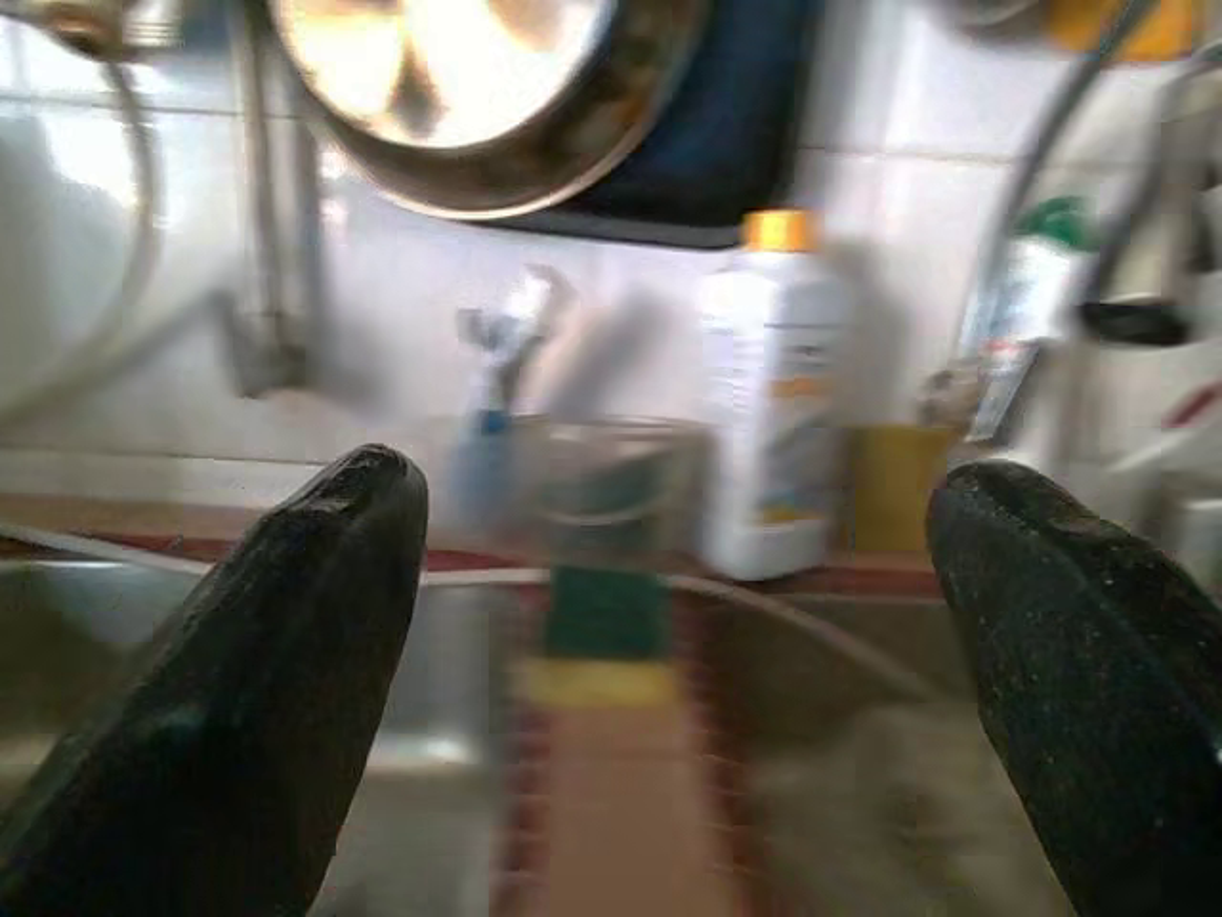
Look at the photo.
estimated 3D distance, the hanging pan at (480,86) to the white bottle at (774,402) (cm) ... 24.1
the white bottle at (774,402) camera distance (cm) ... 45.0
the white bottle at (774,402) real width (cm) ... 7.5
